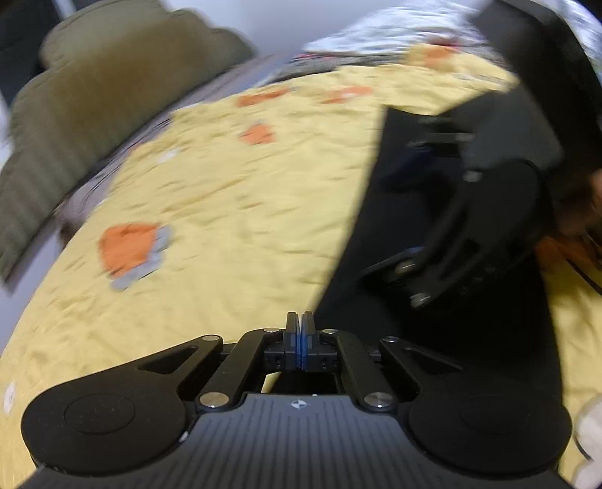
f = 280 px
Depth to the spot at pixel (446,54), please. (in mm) 446 mm
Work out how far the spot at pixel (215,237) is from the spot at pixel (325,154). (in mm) 149 mm
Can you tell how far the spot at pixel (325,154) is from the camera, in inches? 11.7 in
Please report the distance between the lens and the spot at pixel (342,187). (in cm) 25.1 cm
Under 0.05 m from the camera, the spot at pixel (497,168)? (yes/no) no
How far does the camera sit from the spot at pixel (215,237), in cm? 25.8 cm
